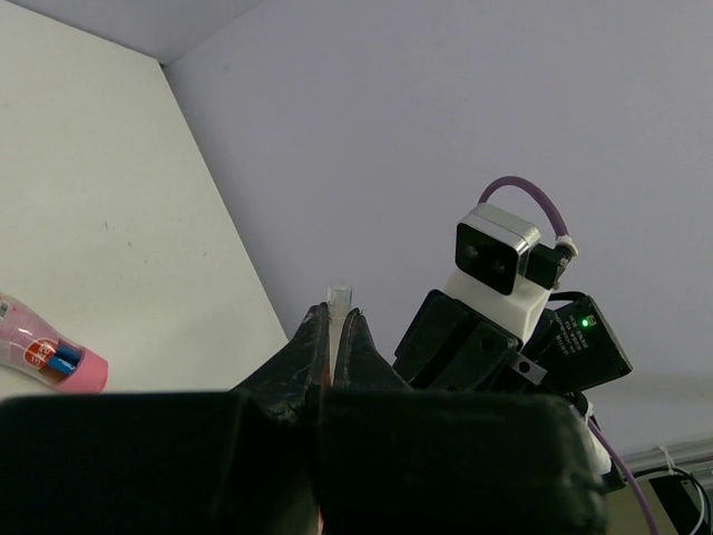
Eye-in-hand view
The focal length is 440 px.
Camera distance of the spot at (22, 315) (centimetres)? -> 36cm.
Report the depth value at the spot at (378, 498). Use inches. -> 1in.
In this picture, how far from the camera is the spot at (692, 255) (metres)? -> 0.68m.
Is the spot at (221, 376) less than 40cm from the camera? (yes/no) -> No.
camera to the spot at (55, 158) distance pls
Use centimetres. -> 50cm.
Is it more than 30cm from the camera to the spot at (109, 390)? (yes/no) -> Yes.
